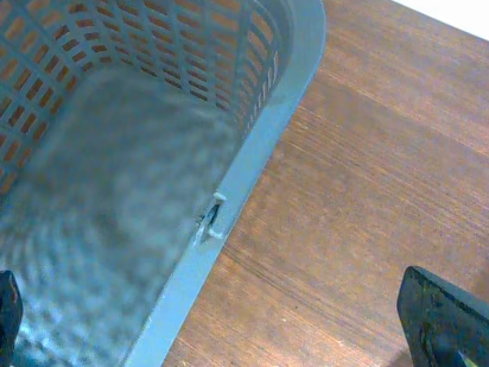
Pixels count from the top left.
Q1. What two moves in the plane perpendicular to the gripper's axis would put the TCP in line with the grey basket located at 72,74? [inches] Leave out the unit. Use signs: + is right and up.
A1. (-6.9, -1.9)

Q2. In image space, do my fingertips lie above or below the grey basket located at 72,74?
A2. below

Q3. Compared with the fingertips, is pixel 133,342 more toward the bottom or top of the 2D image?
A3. bottom

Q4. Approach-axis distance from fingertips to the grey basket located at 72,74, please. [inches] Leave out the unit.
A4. 15.8

